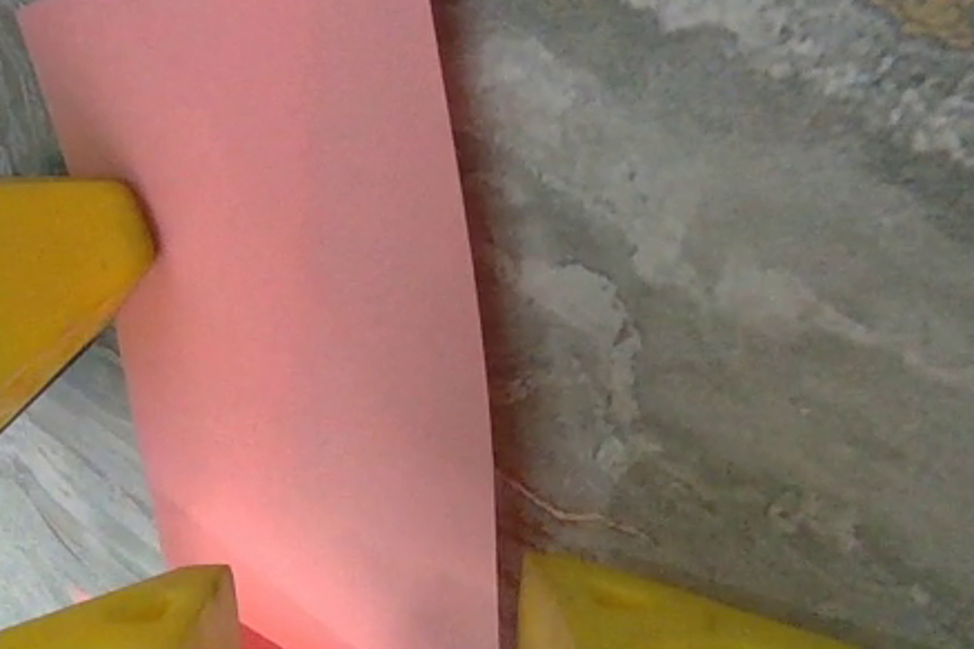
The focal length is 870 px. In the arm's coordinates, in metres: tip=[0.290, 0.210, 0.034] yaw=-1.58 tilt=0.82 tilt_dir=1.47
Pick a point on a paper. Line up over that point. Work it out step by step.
Paper: pixel (245, 72)
Going straight down, the gripper lands at: (489, 524)
Error right in the picture ~ -0.040 m
Error up in the picture ~ 0.050 m
Picture right, in the arm's axes = (cos(yaw), sin(yaw)) = (cos(-1.58), sin(-1.58)) = (-0.009, -1.000)
Picture up, in the arm's axes = (-sin(yaw), cos(yaw)) = (1.000, -0.009)
Move = error right * picture right + error up * picture up = -0.040 * (-0.009, -1.000) + 0.050 * (1.000, -0.009) = (0.050, 0.040) m
Target = tip + move = (0.290, 0.210) + (0.050, 0.040) = (0.340, 0.250) m
Length of the move = sqrt(0.050**2 + 0.040**2) = 0.064 m
Lined up already (within 0.02 m)? 0.064 >= 0.02, so no
